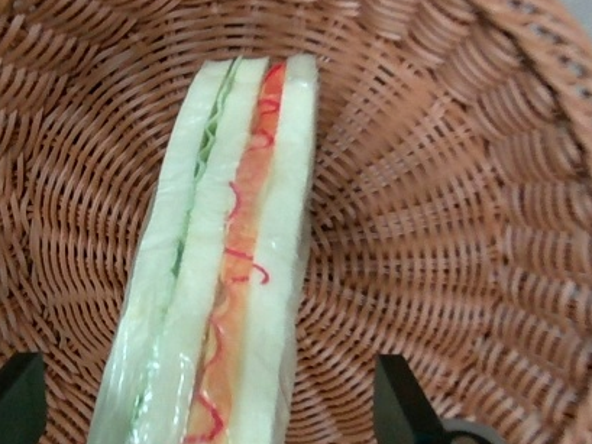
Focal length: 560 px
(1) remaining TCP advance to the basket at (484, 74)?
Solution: ~53 mm
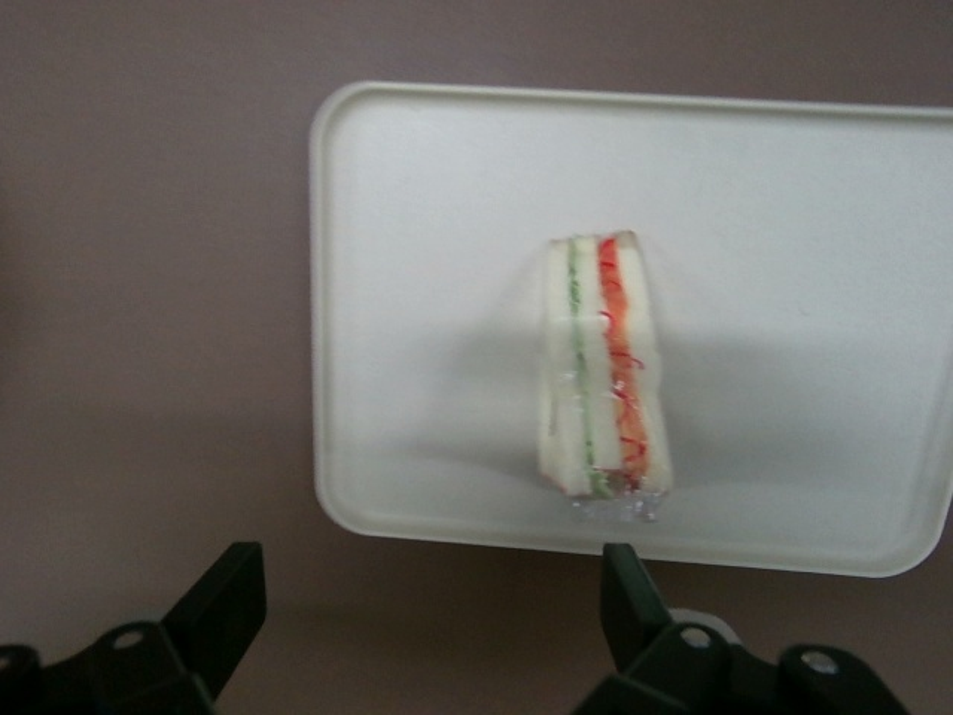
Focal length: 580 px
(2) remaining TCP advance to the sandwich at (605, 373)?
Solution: ~153 mm
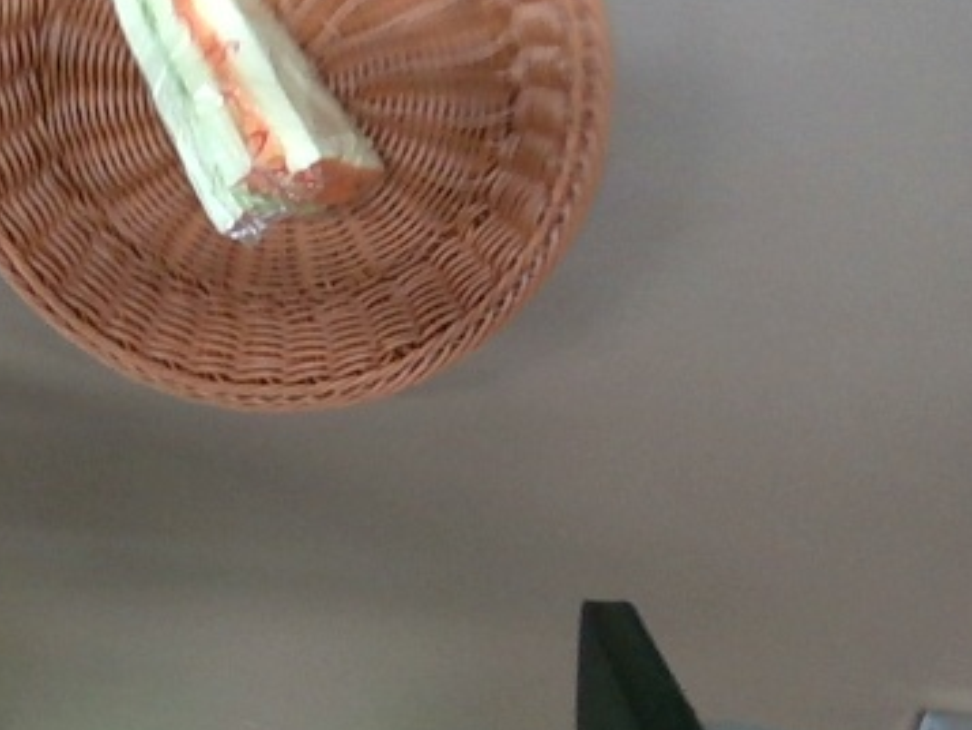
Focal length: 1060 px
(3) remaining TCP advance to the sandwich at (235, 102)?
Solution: ~251 mm
